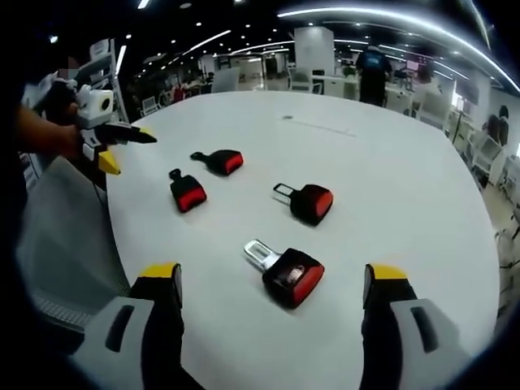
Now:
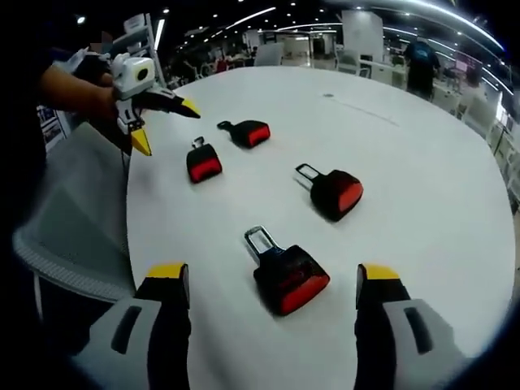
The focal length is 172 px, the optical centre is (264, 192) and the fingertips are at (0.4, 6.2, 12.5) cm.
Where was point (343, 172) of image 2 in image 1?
[314, 185]
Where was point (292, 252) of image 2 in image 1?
[289, 254]
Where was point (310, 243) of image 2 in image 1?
[300, 244]
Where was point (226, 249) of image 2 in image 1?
[229, 264]
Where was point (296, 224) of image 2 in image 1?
[284, 233]
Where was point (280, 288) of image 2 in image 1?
[287, 284]
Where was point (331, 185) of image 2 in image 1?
[306, 198]
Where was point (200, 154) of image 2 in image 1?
[183, 186]
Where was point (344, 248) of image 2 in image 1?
[328, 244]
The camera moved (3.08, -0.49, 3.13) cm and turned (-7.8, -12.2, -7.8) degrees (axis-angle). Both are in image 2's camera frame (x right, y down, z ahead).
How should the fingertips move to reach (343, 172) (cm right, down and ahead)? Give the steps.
Same point in image 1: (314, 185)
Lens distortion: too large to triangulate
Depth ≈ 18.6 cm
Right of the camera ≈ 9.2 cm
Down from the camera ≈ -2.3 cm
From the fingertips = (right, down, depth) − fingertips = (9.2, -2.3, 18.6) − (0.4, 6.2, 12.5) = (8.8, -8.5, 6.1) cm
Between the fingers? no
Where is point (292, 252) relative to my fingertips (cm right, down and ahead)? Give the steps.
Same point in image 1: (289, 254)
Lens distortion: small
Corrected for the turn = (289, 254) rotated by (7.8, 12.2, 7.8) degrees = (319, 236)
Disparity in x = 319 − 292 = 27 px
Pixels from centre = 319 − 264 = 55 px
Depth = (focal length × move right − pixels from centre × move ahead) / disparity = (172 × 3.08 − 55 × 3.13) / 27 = (529.76 − 172.15) / 27 = 357.61 / 27 = 13.2 cm
Right of the camera ≈ 2.3 cm
Down from the camera ≈ 4.9 cm
From the fingertips = (right, down, depth) − fingertips = (2.3, 4.9, 13.2) − (0.4, 6.2, 12.5) = (1.9, -1.3, 0.7) cm
Between the fingers? maybe
